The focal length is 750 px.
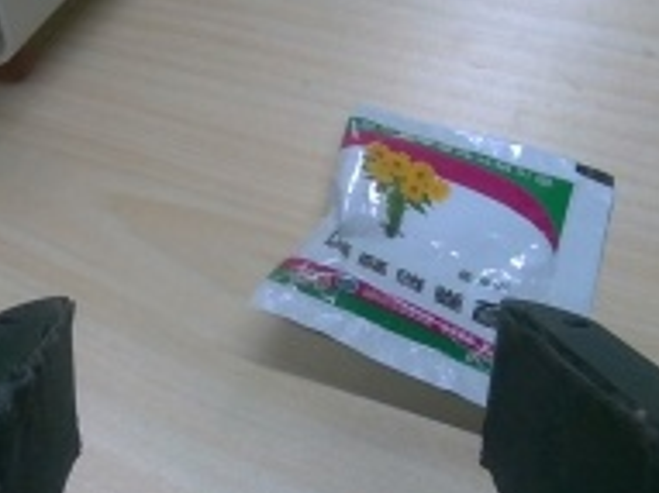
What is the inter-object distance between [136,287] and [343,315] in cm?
5.3

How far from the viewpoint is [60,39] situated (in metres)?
0.240

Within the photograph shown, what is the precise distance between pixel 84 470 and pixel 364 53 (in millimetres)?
153

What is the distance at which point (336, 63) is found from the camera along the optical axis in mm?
236

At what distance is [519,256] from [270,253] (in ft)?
0.189

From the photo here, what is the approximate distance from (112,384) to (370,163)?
0.082 m

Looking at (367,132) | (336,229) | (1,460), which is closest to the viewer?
(1,460)

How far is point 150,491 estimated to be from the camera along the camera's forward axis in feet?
0.472

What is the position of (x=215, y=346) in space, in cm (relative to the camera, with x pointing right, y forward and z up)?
(-2.6, 16.7, -2.3)

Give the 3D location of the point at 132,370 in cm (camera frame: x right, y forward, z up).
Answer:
(-4.4, 16.1, -2.8)

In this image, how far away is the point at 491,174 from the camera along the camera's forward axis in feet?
0.640

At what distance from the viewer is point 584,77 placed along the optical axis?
0.234m

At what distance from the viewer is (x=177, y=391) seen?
159mm

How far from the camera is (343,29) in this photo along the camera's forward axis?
24.7cm

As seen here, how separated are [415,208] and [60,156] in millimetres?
99

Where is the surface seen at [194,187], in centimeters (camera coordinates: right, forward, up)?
(-3.6, 19.9, 1.6)

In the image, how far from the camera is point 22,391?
73 mm

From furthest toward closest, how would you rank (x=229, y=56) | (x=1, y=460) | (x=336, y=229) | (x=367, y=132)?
1. (x=229, y=56)
2. (x=367, y=132)
3. (x=336, y=229)
4. (x=1, y=460)

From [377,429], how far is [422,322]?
0.080 ft

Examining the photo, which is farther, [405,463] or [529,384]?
[405,463]

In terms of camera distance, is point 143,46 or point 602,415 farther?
point 143,46

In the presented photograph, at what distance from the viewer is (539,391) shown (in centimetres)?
9.1

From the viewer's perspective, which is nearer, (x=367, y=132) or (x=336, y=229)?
(x=336, y=229)
